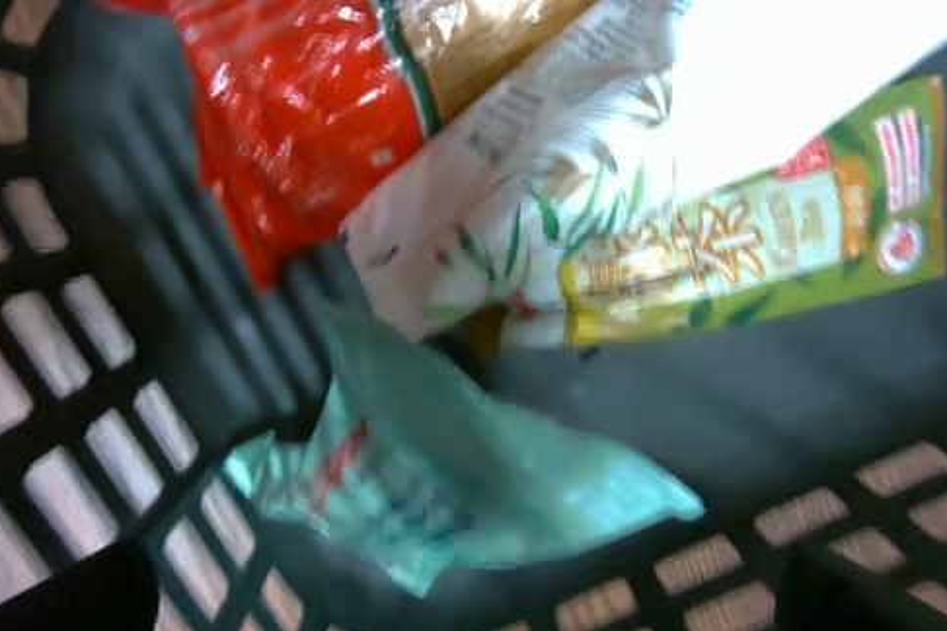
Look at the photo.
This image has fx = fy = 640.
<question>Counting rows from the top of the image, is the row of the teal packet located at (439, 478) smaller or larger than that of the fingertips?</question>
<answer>Smaller</answer>
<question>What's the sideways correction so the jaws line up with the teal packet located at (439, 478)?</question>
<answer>Left by 0.3 centimeters</answer>
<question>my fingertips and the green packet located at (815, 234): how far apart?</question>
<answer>About 13.0 centimeters</answer>
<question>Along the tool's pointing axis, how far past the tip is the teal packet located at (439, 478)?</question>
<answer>About 3.7 centimeters</answer>
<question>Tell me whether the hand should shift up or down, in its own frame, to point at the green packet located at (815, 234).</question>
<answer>Up</answer>
